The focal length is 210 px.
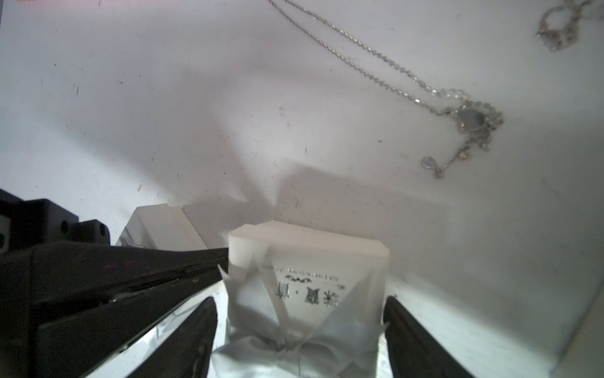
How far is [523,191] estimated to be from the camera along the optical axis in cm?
9.7

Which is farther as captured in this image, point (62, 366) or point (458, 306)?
point (458, 306)

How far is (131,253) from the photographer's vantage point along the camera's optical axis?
0.094 metres

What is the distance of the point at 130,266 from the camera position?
3.61 inches

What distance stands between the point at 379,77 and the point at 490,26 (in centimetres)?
5.2

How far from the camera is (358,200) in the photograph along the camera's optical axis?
12.6cm

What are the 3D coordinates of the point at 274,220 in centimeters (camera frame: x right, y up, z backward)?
(-1.8, -2.1, -14.7)

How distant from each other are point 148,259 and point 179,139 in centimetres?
11.5

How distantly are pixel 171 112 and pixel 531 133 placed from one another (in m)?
0.239

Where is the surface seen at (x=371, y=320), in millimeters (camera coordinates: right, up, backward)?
(29, -52, -88)

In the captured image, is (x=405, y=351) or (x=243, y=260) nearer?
(x=405, y=351)

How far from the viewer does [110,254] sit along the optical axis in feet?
0.293

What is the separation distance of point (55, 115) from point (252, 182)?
12.33 inches

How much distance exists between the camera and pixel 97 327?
79 mm

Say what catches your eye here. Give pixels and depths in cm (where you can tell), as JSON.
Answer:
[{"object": "desk", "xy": [147, 98], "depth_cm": 19.9}, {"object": "lid", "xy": [327, 245]}]

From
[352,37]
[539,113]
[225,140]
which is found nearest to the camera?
[539,113]

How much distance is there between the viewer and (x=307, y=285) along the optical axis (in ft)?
0.301

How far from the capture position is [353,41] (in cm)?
12.6
